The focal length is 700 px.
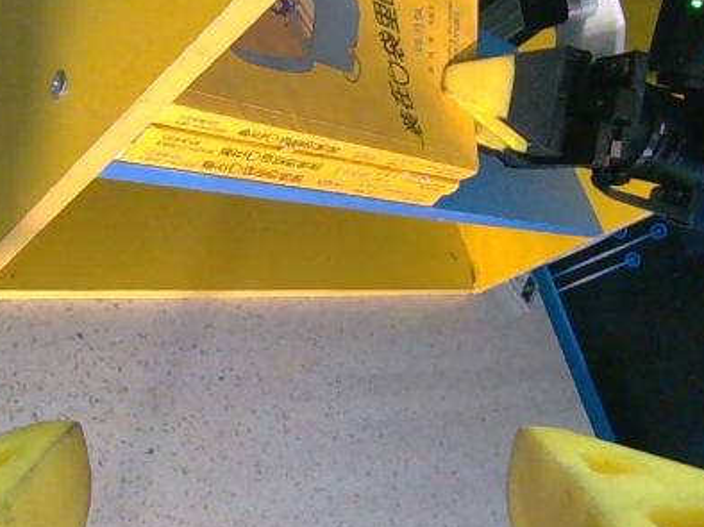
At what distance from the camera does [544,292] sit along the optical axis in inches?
33.59

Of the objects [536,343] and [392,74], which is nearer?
[392,74]

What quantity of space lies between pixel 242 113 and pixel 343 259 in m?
0.310

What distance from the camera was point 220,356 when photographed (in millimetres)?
444

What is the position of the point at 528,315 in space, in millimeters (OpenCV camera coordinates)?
(188, 55, 780)

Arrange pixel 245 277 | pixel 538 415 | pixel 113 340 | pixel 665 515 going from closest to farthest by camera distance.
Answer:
1. pixel 665 515
2. pixel 113 340
3. pixel 245 277
4. pixel 538 415

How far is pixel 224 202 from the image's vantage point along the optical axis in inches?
19.12

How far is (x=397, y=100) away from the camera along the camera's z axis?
1.135 ft

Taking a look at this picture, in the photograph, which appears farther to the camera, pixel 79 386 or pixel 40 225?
pixel 79 386

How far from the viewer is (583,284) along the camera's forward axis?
0.870 metres

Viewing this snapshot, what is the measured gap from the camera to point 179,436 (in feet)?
1.310

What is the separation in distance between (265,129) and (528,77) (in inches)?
6.69

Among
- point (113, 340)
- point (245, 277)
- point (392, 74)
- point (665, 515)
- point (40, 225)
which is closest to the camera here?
point (665, 515)

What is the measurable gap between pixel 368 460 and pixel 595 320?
1.478 feet

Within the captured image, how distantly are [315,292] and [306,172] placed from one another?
8.50 inches

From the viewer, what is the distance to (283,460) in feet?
1.471

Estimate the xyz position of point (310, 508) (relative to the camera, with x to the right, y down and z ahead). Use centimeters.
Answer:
(-2.7, 15.3, 44.9)

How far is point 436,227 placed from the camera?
2.268 feet

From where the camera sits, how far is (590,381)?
2.743 ft

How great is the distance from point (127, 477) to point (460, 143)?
0.821 ft

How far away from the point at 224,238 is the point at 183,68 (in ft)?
0.867

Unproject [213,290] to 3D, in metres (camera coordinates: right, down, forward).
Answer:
(-0.090, 0.017, 0.449)

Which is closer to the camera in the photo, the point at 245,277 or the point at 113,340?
the point at 113,340
